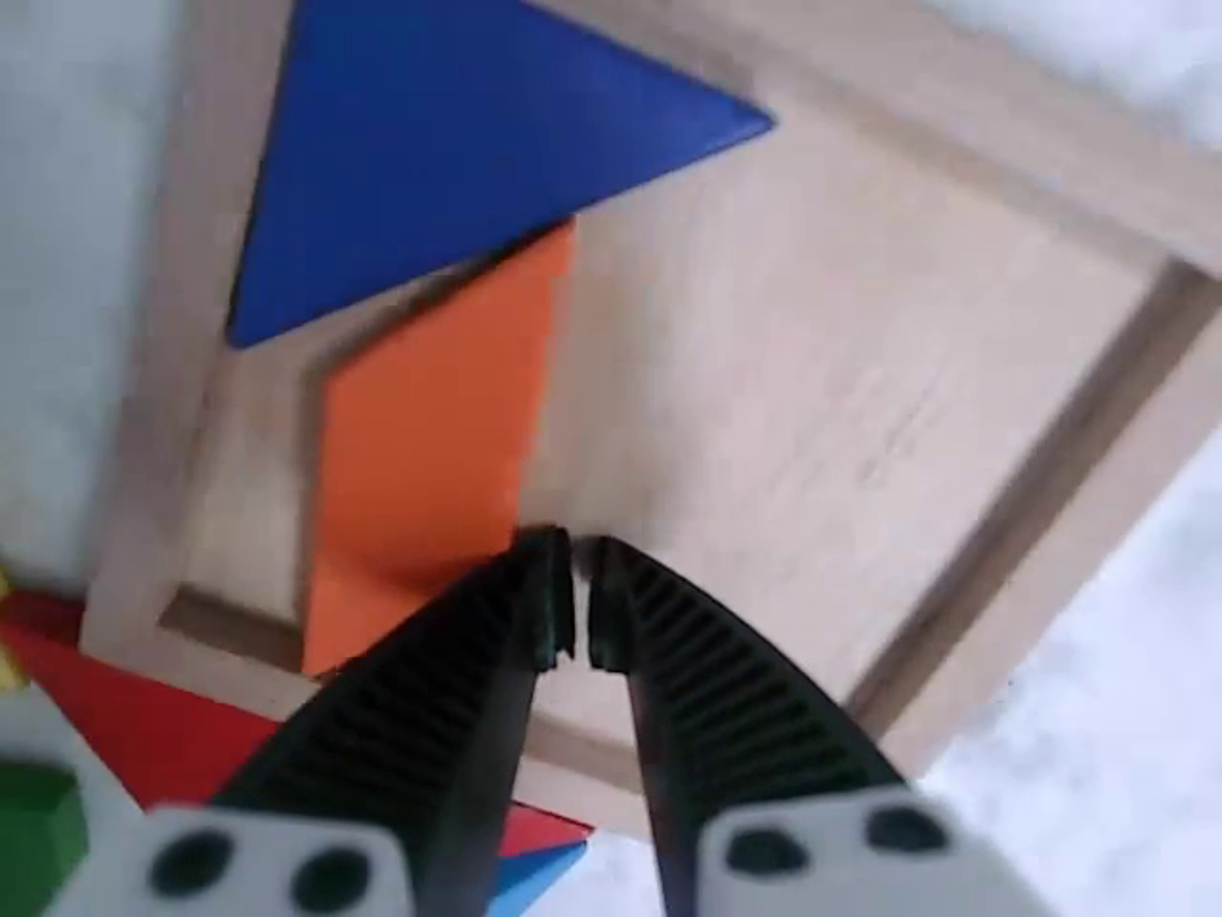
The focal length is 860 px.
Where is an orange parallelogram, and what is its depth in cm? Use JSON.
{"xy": [430, 449], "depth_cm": 11.7}
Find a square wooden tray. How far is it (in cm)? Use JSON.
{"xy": [1070, 518], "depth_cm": 11.7}
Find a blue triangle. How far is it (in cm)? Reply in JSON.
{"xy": [461, 155], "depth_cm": 10.0}
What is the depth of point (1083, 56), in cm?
9.6
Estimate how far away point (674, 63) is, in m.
0.095
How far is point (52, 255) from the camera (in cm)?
10.9
